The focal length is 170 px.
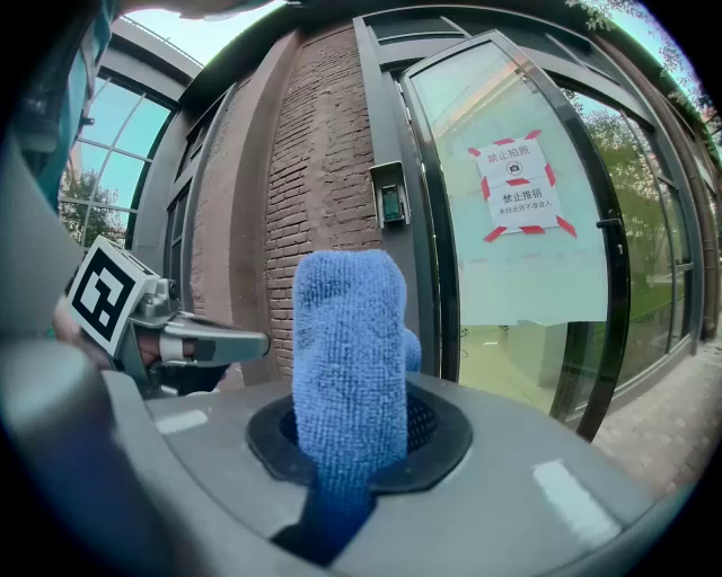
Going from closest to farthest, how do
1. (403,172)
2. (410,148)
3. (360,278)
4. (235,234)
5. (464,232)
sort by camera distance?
(360,278)
(403,172)
(464,232)
(410,148)
(235,234)

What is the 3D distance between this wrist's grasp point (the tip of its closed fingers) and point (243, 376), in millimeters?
1138

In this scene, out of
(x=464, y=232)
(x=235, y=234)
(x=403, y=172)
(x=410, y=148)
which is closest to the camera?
(x=403, y=172)

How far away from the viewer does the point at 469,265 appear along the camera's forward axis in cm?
67.8

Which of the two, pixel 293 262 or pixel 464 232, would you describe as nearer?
pixel 464 232

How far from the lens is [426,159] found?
76.0 cm

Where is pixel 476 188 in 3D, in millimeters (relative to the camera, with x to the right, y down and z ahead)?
(501, -425, 619)

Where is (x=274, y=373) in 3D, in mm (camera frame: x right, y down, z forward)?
(-613, 618, 1025)

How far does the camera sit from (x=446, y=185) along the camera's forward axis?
2.349ft

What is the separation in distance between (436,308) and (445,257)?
244 mm

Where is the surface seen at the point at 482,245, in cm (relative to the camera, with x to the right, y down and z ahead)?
(50.5, -16.7, 63.3)

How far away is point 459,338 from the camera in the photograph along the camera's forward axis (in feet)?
2.35

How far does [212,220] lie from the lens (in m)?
0.90

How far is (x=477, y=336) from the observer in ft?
2.23

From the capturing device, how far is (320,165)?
2.962 feet

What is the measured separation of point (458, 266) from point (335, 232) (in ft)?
2.07

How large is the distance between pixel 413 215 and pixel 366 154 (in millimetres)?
454

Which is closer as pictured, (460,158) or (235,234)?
(460,158)

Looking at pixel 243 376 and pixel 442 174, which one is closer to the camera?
pixel 442 174

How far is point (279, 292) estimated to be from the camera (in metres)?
1.00

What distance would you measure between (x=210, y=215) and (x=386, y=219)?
47.96 inches

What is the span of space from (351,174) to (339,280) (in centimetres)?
98.8

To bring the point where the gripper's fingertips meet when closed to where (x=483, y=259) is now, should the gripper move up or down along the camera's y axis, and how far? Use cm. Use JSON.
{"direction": "up", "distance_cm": 15.7}

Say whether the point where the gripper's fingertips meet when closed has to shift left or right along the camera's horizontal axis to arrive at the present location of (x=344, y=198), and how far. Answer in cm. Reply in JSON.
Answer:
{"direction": "left", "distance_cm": 9.4}

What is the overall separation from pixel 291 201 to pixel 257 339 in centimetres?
105.5

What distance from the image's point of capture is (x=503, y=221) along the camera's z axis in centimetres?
56.0

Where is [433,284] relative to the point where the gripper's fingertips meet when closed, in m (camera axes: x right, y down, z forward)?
(0.338, -0.052, 0.666)
